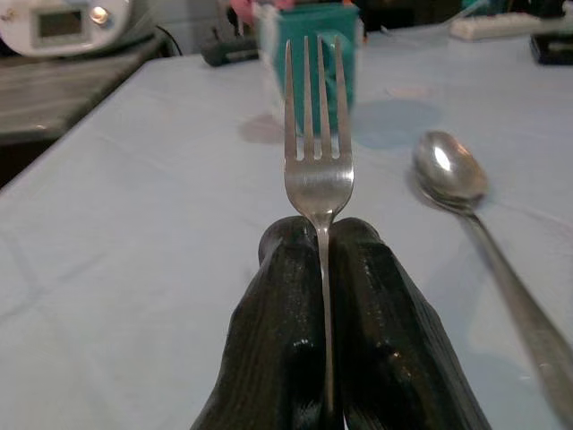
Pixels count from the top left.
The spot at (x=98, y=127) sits 363 millimetres from the camera.
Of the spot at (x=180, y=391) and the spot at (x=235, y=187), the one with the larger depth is the spot at (x=235, y=187).
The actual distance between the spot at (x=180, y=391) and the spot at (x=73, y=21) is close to 801 millimetres.
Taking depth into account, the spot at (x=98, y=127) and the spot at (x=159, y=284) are 262 millimetres apart.
